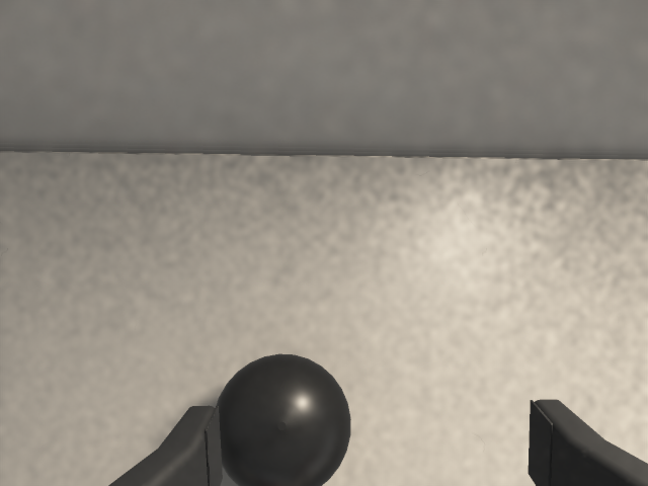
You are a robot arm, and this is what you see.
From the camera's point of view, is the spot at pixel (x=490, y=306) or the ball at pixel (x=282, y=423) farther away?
spot at pixel (x=490, y=306)
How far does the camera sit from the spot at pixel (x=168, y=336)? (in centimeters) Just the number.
30
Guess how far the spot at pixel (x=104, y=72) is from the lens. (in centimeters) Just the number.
26
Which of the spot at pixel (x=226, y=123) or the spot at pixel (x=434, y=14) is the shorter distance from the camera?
spot at pixel (x=434, y=14)
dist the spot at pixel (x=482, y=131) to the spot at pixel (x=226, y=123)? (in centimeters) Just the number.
15
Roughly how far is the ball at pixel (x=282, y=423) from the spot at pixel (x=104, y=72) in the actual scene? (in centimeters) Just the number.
19
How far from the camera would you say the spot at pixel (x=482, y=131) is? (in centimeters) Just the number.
32
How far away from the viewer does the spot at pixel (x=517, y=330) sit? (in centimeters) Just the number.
31
